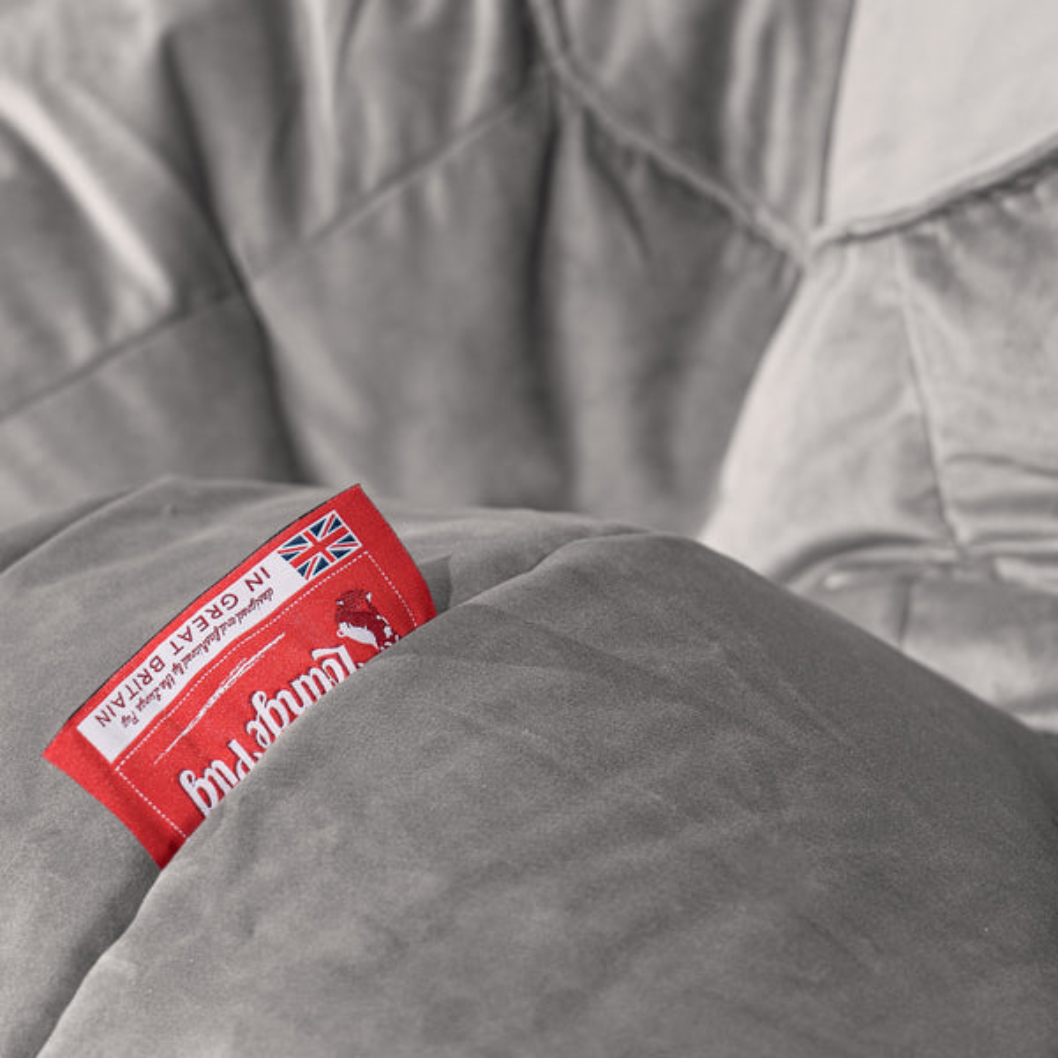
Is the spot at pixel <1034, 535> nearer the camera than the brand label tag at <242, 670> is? No.
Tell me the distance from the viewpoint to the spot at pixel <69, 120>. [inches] 21.9 in.
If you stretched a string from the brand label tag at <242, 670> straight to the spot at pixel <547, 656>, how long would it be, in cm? 5.7 cm.
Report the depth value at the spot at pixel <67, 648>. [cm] 39.8 cm.
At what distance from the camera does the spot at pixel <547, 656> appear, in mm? 382 mm.
